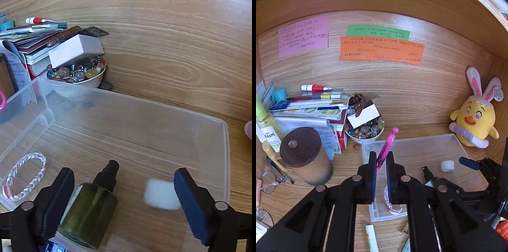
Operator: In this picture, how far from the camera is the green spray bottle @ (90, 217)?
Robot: It's 0.124 metres away.
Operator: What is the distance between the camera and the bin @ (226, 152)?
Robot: Roughly 0.137 metres.
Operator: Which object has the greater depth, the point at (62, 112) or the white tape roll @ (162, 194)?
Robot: The point at (62, 112) is deeper.
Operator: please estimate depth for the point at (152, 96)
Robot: 0.325 metres.
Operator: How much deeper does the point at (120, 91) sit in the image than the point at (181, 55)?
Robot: By about 0.078 metres.
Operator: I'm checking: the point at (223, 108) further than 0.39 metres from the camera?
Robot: no
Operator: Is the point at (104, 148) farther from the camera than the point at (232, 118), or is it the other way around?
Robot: Probably the point at (232, 118).
